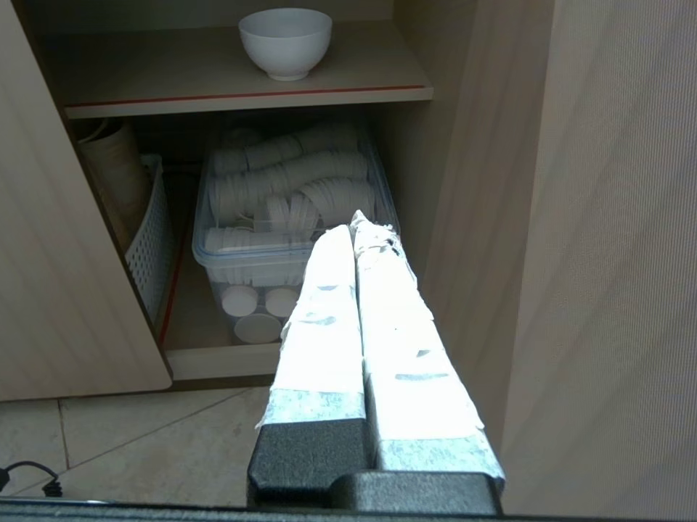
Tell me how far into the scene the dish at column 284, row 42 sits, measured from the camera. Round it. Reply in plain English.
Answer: From where the picture was taken, the dish at column 284, row 42 is about 53 cm away.
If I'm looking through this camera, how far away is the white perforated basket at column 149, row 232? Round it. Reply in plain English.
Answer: The white perforated basket at column 149, row 232 sits 76 cm from the camera.
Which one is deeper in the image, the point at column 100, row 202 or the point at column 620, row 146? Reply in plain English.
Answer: Ranking the point at column 620, row 146 and the point at column 100, row 202 by depth, the farther comes out as the point at column 100, row 202.
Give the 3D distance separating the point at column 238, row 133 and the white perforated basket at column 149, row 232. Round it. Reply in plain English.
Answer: The vector from the point at column 238, row 133 to the white perforated basket at column 149, row 232 has a length of 27 cm.
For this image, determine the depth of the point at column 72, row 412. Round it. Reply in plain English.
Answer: Relative to the camera, the point at column 72, row 412 sits at a depth of 78 cm.
